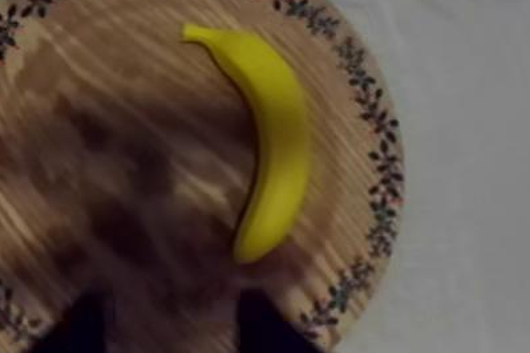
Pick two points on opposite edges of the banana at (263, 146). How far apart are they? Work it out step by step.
Physical size ≈ 12.6 cm
Opposite edges: (236, 29), (284, 237)
Size in pixels = √((284 - 236)² + (237 - 29)²) = 213 px
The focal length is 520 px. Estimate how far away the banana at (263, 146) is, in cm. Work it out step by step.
Depth = focal length × physical size / size in pixels = 520 × 12.6 / 213 = 30.8 cm
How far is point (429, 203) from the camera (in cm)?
32.9
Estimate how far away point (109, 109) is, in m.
0.308
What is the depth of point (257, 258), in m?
0.308
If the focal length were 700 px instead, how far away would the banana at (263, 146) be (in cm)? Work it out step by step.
Depth = focal length × physical size / size in pixels = 700 × 12.6 / 213 = 41.4 cm
